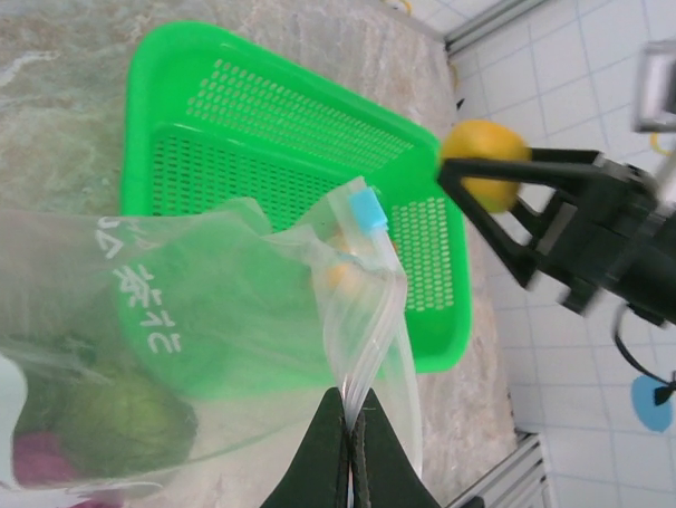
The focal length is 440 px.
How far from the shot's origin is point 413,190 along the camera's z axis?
55.7 cm

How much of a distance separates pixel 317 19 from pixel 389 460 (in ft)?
1.935

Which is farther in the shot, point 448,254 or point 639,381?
point 639,381

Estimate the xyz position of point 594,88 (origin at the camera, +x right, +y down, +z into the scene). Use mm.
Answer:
(401, -258, 675)

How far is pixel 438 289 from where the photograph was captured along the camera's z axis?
51.5cm

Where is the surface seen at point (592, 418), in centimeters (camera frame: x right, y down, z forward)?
(41.3, 26.5, 69.2)

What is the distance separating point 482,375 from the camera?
2.191 feet

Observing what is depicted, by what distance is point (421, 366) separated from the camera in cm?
43.1

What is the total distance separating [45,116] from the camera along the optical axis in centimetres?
32.5

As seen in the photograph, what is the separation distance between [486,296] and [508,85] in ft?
1.237

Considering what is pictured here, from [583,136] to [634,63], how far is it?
11.7 cm

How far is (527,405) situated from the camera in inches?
30.23

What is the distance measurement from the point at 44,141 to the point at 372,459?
358 millimetres

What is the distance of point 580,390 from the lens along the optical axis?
0.703 metres

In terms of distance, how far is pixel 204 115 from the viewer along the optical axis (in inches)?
15.41

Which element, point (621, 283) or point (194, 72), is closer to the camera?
point (621, 283)

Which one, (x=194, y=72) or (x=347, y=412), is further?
(x=194, y=72)

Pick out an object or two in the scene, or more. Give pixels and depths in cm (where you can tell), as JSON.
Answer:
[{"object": "yellow-orange fruit", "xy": [485, 141], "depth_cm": 24.1}, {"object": "dull green fruit", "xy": [122, 419]}, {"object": "bag", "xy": [211, 313]}]
